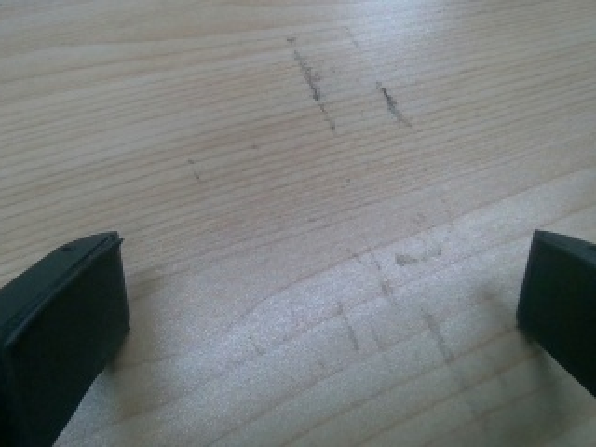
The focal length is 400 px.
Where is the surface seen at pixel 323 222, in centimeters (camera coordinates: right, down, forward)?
(0.7, 0.0, 10.8)

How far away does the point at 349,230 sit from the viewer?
10.8 centimetres

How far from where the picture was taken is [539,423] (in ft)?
0.293

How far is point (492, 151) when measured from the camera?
120 millimetres

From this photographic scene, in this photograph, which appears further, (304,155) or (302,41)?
(302,41)

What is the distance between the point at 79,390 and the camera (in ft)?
0.214

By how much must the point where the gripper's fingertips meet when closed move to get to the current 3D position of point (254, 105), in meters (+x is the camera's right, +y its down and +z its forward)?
(-0.019, -0.043, 0.012)

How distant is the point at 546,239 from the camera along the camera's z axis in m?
0.081

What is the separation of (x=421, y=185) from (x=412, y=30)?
2.48 inches

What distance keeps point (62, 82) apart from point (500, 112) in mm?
139

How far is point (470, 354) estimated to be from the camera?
0.095m

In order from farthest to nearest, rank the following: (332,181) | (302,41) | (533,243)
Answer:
(302,41), (332,181), (533,243)

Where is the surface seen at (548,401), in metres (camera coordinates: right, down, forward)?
(0.055, 0.039, 0.091)

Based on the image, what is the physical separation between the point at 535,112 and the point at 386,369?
93 mm

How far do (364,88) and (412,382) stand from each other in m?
0.088

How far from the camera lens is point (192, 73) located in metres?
0.130

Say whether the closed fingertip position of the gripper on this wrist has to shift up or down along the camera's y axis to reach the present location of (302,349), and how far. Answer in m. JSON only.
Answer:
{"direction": "down", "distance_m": 0.023}

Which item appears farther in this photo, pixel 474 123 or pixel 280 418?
pixel 474 123

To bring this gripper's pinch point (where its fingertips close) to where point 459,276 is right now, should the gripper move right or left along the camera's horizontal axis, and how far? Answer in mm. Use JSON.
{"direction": "right", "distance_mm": 35}

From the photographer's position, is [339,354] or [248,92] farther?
[248,92]

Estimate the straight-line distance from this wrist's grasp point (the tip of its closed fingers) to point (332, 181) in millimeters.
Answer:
19

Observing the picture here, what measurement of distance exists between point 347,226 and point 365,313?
24mm

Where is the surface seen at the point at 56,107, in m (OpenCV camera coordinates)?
(-0.076, -0.037, 0.122)

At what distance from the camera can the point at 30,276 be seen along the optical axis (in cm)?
6.2

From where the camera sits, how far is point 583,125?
0.413ft

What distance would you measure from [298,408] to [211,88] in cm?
9.7

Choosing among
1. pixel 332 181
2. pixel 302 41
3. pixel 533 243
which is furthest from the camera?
pixel 302 41
